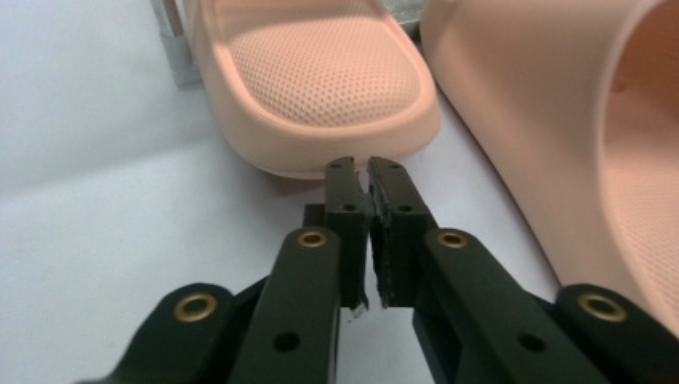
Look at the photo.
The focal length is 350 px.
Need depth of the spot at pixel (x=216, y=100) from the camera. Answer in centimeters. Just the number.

11.8

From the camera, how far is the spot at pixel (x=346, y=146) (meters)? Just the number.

0.112

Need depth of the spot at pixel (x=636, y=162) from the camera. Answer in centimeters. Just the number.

15.0

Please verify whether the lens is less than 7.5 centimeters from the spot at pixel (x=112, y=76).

No

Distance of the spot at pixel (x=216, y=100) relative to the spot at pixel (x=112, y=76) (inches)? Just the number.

4.0

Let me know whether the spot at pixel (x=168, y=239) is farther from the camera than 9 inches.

No

